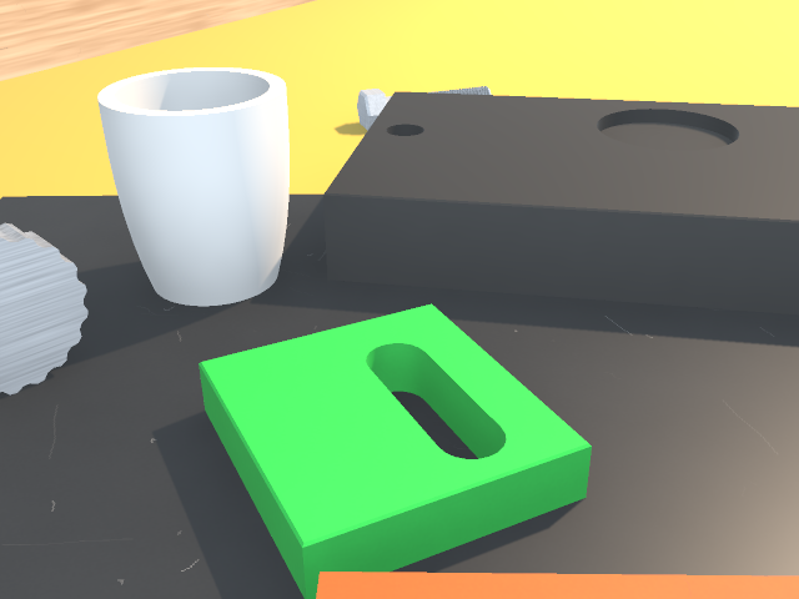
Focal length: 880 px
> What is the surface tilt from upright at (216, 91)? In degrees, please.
0°
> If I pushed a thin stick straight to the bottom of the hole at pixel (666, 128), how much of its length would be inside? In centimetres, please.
0.5 cm
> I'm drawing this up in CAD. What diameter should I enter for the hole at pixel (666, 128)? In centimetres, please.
4.6 cm
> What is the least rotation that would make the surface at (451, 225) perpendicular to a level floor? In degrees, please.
0°
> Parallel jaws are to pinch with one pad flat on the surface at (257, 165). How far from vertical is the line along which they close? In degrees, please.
88°
